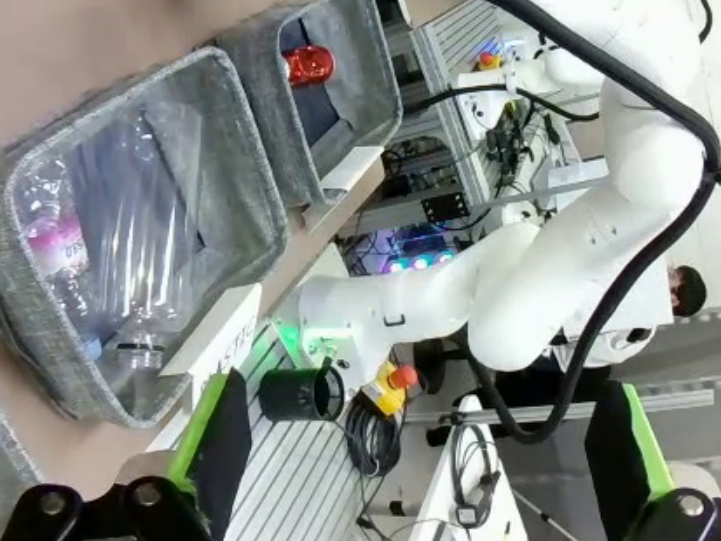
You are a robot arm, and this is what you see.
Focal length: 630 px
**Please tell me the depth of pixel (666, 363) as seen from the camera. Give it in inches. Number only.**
128.8

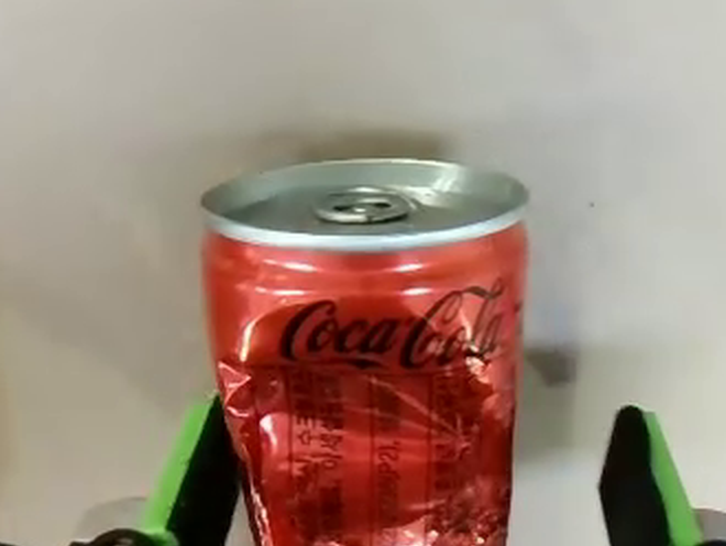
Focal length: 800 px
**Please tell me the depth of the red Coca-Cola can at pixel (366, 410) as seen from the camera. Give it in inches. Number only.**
4.4

